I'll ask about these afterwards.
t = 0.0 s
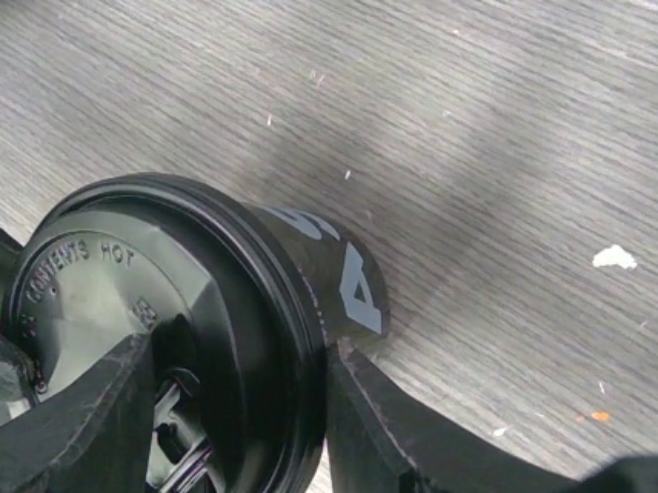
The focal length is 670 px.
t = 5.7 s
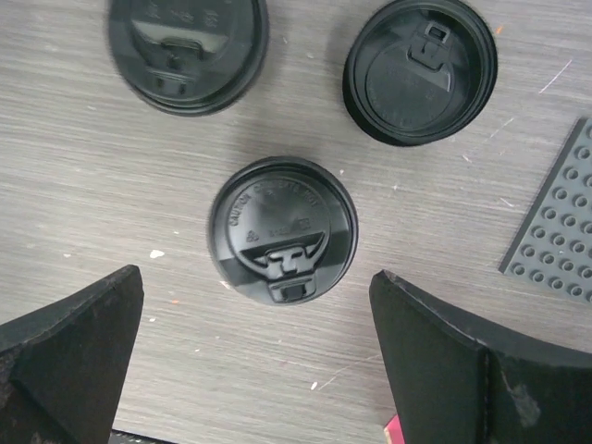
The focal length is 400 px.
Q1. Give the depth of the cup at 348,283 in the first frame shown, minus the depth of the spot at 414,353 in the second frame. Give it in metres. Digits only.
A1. 0.098

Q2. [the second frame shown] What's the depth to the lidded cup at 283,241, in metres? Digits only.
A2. 0.230

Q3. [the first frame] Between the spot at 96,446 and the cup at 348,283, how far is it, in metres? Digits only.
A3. 0.126

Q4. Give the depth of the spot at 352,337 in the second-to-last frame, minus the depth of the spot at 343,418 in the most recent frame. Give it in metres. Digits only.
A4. -0.169

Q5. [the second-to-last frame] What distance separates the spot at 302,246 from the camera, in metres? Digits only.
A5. 0.179

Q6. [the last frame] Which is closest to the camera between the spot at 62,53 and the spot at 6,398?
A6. spot at 6,398

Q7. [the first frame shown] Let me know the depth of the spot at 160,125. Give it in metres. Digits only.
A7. 0.252

